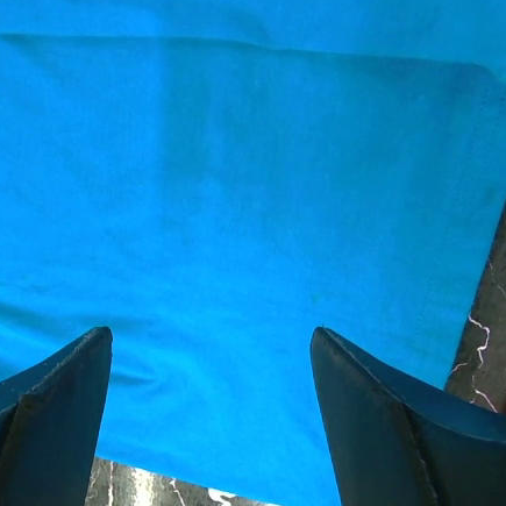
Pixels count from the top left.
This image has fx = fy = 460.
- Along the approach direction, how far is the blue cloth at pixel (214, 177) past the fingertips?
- 9.5 cm
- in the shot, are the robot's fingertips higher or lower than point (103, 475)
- higher
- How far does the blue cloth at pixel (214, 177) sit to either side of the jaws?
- right 0.2 cm
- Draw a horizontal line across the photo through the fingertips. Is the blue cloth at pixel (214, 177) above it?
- yes
